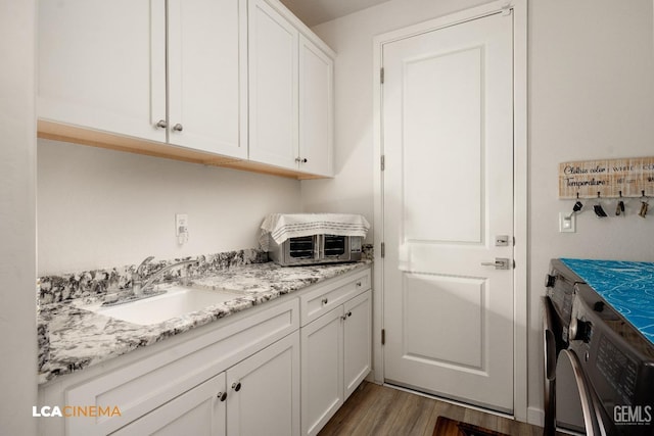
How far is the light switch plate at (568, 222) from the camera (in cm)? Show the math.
Edge pixels: (567, 213), (567, 232)
Real span ≈ 9.9 cm
Span in the image = 232 − 213 = 19 px
Focal length ≈ 320 px
Distance from the camera = focal length × real span / span in the image = 320 × 9.9 / 19 = 166.7 cm
